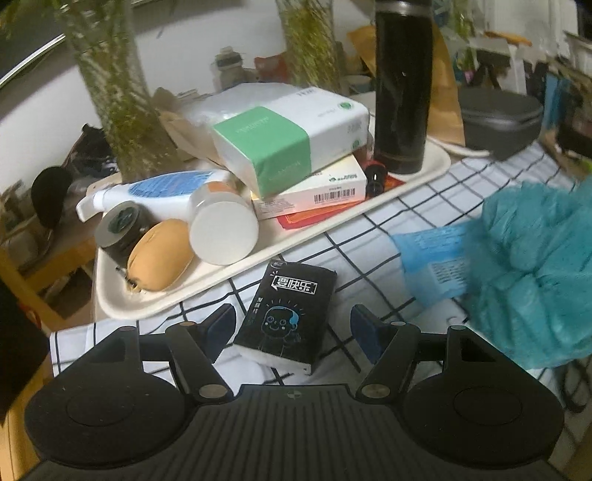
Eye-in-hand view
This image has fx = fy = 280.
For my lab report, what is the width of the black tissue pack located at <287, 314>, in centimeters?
5.0 cm.
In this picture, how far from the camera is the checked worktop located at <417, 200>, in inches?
10.6 in.
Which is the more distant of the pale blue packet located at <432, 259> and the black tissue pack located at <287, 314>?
The pale blue packet.
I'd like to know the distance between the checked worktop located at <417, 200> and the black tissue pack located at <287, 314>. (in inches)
7.6 in.
